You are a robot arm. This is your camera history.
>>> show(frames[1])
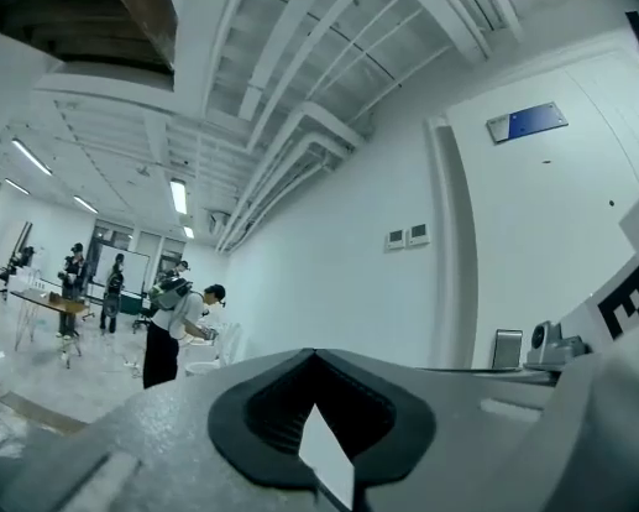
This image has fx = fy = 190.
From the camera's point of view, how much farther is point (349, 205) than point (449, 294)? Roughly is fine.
roughly 58cm
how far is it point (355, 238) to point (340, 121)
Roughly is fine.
roughly 72cm
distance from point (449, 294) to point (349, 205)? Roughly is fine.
roughly 77cm
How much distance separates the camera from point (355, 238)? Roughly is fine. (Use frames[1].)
roughly 103cm
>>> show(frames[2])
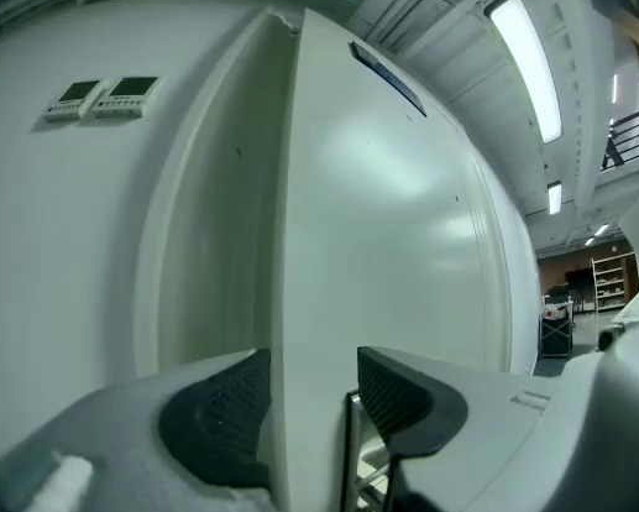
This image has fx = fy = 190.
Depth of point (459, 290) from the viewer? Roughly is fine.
roughly 30cm
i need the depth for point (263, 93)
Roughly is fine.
roughly 21cm
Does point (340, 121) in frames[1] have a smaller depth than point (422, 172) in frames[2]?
no
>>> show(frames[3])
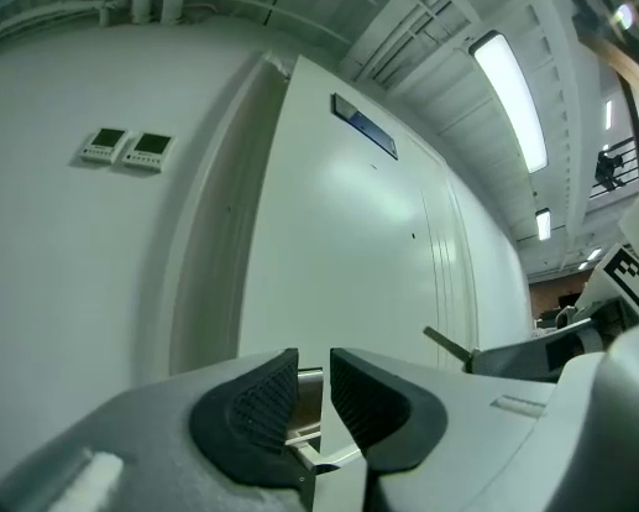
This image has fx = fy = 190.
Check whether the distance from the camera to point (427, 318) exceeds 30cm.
yes
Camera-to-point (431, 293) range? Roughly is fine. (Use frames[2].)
roughly 24cm
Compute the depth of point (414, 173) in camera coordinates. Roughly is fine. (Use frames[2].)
roughly 28cm
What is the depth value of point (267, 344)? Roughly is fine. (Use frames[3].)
roughly 23cm
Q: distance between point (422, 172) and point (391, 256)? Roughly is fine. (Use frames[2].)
roughly 21cm
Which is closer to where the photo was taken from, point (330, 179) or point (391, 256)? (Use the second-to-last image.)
point (330, 179)
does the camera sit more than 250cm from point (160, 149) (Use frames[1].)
no
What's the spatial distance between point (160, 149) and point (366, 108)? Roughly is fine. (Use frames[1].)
roughly 199cm
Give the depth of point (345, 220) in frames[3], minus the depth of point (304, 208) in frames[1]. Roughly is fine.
-127cm
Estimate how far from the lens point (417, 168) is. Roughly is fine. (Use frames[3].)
roughly 67cm
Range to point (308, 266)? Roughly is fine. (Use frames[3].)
roughly 29cm
